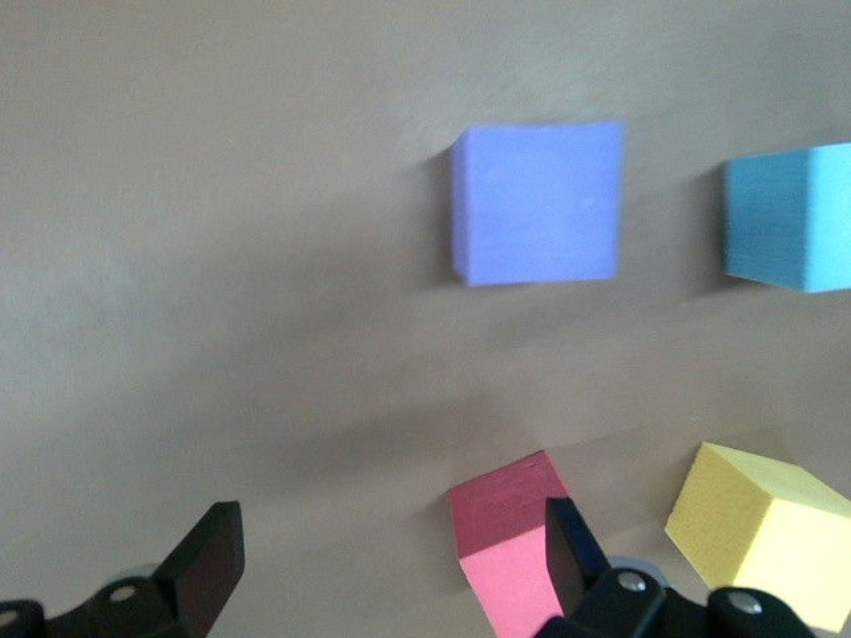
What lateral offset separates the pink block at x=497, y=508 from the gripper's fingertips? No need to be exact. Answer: 2in to the right
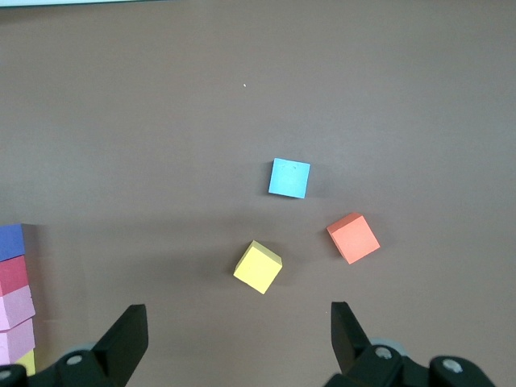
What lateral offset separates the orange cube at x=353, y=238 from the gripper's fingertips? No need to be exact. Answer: 7in to the right
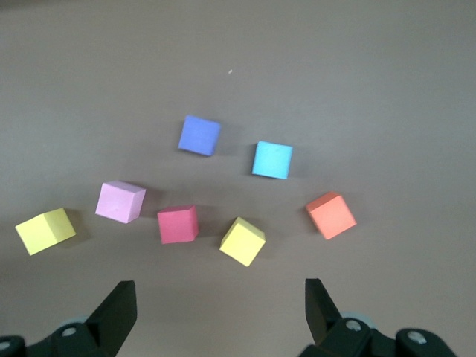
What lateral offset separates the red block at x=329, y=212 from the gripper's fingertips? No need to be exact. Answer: 7in to the right
